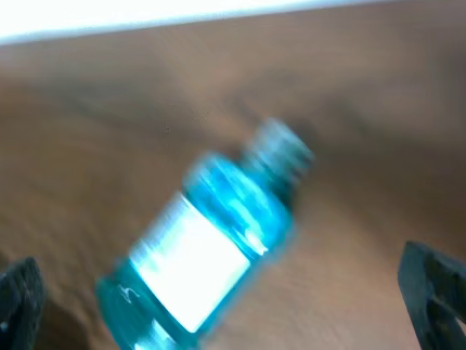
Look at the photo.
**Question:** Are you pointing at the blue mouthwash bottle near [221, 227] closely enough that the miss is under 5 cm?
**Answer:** no

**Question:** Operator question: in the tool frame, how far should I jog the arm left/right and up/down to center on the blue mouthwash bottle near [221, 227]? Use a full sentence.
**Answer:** The in-plane displacement from the gripper axis to the blue mouthwash bottle near [221, 227] amounts to 0.2 in right and 2.4 in down.

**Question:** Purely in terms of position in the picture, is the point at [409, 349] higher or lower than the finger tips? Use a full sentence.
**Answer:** In the picture, the point at [409, 349] appears lower than the finger tips.

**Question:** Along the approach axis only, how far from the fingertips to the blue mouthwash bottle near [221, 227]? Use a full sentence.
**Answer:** The blue mouthwash bottle near [221, 227] lies ahead of the gripper tips, along the gripper axis, by 4.3 in.

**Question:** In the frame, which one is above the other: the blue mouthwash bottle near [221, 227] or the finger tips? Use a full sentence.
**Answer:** In the frame, the blue mouthwash bottle near [221, 227] is above the finger tips.

